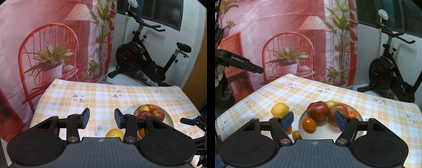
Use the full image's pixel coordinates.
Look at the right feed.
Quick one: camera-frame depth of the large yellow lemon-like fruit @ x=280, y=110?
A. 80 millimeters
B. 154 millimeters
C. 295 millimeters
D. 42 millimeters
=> C. 295 millimeters
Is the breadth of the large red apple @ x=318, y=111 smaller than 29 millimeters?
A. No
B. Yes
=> A. No
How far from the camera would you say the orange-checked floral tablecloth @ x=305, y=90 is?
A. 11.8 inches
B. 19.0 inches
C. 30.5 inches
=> B. 19.0 inches
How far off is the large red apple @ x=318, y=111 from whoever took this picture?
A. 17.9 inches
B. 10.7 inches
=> B. 10.7 inches
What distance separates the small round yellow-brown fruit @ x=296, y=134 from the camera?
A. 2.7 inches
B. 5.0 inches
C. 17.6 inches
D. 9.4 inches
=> D. 9.4 inches
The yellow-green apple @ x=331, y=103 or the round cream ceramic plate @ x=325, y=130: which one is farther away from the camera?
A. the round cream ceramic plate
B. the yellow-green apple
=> B. the yellow-green apple
